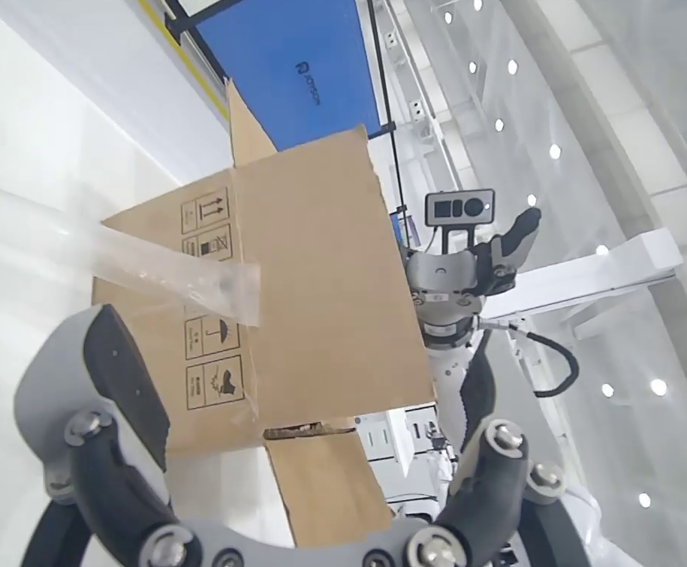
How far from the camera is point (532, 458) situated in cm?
8.1

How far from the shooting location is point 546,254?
6.200 metres

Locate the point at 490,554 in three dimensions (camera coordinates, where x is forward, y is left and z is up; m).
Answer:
(0.061, -0.027, -0.048)

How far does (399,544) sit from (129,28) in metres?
2.289

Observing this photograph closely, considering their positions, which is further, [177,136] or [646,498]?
[646,498]

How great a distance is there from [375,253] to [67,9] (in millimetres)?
1785

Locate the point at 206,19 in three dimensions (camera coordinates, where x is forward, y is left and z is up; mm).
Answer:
(2112, 811, 1570)

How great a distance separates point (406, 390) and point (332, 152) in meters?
0.189

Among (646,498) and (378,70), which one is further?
(646,498)

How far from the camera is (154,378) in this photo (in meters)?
0.261

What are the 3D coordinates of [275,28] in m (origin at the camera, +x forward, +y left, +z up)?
(2.294, 0.425, 1.602)

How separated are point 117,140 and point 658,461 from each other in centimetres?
731.9

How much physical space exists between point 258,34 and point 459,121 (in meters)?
5.537

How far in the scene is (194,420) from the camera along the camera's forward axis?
24.3cm

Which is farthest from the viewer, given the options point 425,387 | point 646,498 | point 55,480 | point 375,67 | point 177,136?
point 646,498

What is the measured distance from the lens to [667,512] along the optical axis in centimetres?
497.7

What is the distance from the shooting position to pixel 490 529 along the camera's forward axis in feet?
0.209

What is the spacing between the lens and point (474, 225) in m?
0.370

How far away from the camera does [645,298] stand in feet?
17.472

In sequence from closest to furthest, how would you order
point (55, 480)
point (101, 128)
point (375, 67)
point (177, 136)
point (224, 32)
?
point (55, 480) → point (101, 128) → point (177, 136) → point (224, 32) → point (375, 67)

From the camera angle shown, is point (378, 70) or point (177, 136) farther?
point (378, 70)

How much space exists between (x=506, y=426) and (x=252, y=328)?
0.656 feet

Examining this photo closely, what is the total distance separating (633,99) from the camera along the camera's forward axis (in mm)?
4948
